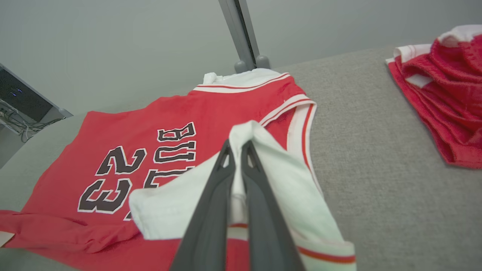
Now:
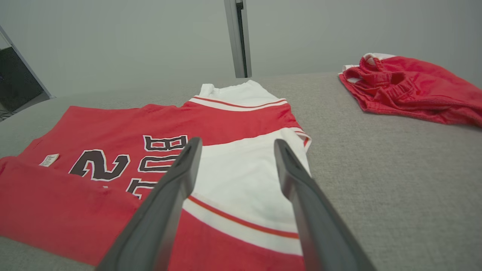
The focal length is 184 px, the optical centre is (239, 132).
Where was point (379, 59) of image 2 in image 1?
[468, 41]
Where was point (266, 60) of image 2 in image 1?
[273, 29]
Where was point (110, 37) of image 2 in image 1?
[88, 38]
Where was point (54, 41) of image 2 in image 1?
[38, 54]
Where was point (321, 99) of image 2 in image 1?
[363, 130]
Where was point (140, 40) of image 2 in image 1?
[119, 35]
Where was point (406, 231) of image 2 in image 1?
out of view
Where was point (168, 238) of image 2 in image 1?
on the gripper
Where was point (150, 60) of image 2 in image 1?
[138, 56]
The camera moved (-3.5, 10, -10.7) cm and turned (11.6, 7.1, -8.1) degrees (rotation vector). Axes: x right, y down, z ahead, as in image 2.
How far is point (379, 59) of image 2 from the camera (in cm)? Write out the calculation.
Same point in image 1: (468, 41)
Lens distortion: too large to triangulate
Estimated depth: about 29.4 cm
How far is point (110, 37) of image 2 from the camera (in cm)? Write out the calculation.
Same point in image 1: (88, 38)
Lens distortion: too large to triangulate
Estimated depth: about 68.4 cm
